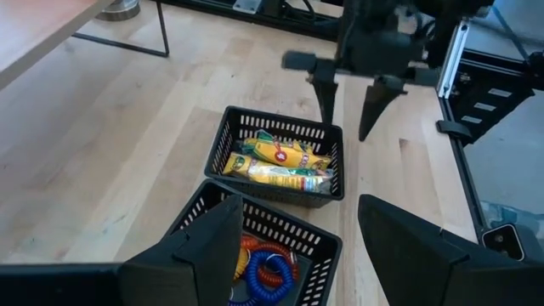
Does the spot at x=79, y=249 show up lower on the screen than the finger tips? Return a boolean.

True.

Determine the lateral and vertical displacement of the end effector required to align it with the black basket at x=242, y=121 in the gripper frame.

5.4 centimetres to the left, 2.9 centimetres down.

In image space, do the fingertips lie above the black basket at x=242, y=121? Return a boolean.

False.

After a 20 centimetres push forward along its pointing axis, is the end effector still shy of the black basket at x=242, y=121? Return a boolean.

True

